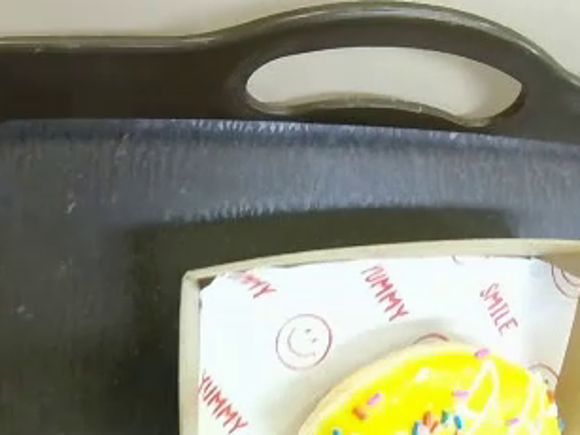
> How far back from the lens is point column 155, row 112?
Roughly 194 millimeters.
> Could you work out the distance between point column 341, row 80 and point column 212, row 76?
Estimated: 43 millimeters.
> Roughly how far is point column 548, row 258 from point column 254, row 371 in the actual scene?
My estimate is 102 millimeters.
